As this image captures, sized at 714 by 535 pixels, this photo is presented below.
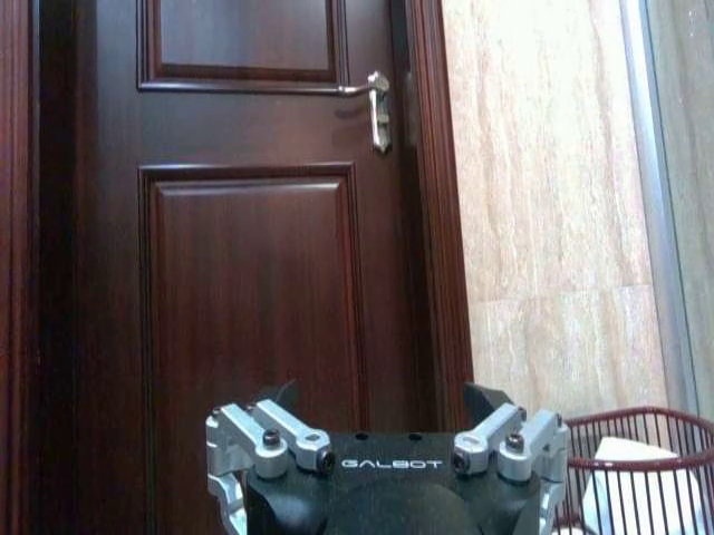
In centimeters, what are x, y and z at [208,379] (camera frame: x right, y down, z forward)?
(-32.0, 16.8, 74.5)

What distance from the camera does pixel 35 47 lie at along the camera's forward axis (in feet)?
2.094

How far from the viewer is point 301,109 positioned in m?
0.840

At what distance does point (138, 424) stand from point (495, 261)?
2.566ft

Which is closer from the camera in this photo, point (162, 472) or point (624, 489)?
point (624, 489)

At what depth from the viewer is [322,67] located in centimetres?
86.2

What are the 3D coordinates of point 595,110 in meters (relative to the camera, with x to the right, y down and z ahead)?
(0.585, -0.304, 0.907)

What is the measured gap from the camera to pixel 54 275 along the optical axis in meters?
0.643

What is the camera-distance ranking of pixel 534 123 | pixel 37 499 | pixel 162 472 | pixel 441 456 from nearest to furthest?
pixel 441 456
pixel 37 499
pixel 162 472
pixel 534 123

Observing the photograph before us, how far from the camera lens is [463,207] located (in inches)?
31.25

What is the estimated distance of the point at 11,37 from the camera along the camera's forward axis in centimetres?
62.1

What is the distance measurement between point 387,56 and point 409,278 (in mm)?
422

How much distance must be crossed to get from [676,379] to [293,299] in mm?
881

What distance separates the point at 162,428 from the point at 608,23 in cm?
129.2

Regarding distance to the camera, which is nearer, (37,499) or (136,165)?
(37,499)

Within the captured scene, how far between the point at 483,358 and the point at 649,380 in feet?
1.406

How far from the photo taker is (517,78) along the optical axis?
0.861 meters

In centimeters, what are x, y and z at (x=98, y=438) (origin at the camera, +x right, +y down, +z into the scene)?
(-51.1, 24.3, 69.2)

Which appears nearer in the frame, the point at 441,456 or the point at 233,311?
the point at 441,456

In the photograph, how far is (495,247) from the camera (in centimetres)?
80.1

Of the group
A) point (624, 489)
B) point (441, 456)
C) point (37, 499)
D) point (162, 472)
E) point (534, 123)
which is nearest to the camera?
point (441, 456)

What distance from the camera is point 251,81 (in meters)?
0.822

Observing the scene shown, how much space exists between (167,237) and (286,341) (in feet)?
0.965
